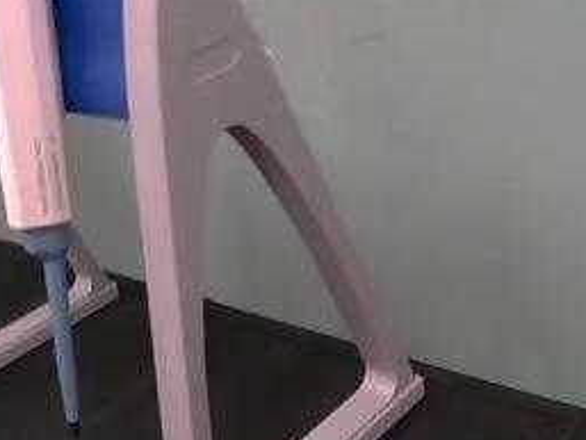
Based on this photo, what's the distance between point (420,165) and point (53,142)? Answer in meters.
It comes to 0.477 meters.
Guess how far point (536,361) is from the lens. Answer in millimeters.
It's about 828 millimeters away.
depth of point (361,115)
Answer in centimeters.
Roughly 82.6 centimeters from the viewpoint.
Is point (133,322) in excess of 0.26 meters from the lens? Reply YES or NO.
YES
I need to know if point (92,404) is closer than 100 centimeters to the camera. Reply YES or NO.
YES
